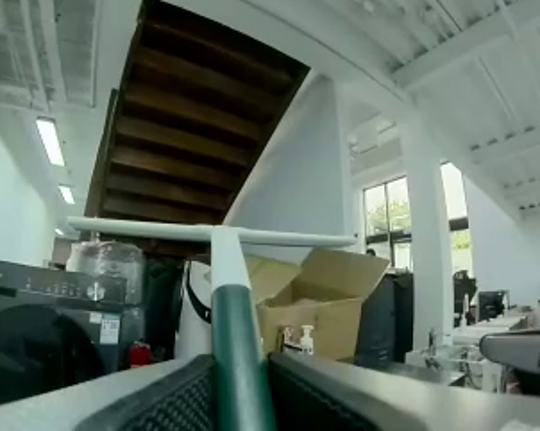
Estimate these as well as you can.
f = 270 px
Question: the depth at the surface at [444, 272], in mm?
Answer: 1860 millimeters

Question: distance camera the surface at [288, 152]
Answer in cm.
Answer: 222.9 centimeters

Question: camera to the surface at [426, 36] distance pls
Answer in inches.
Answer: 66.2 inches

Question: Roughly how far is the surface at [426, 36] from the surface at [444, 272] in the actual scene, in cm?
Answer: 172.2 centimeters

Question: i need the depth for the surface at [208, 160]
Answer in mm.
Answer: 2354 millimeters

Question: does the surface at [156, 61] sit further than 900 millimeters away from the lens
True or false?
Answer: True

